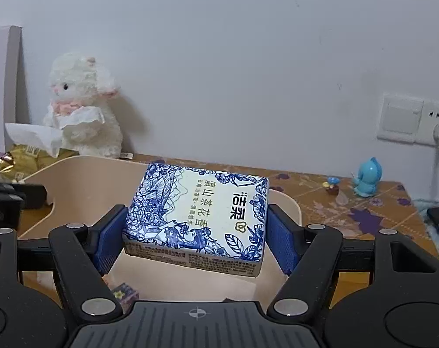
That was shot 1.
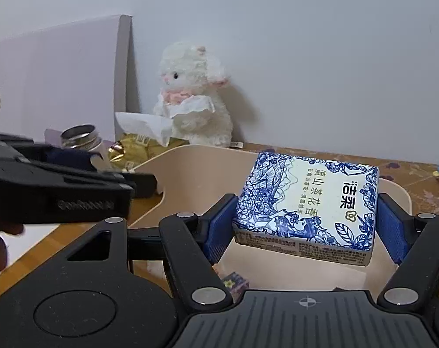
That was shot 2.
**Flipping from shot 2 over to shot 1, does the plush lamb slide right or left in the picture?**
Left

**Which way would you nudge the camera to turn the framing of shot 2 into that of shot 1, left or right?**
Right

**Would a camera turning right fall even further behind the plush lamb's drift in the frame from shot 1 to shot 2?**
No

